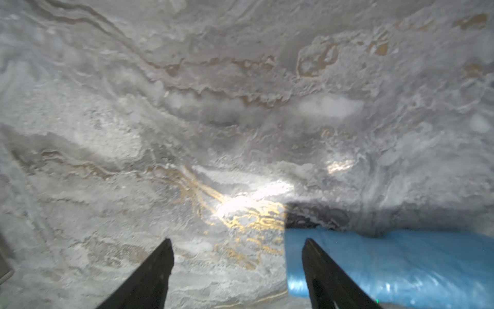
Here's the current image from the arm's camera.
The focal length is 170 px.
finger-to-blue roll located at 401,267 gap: 3.4 inches
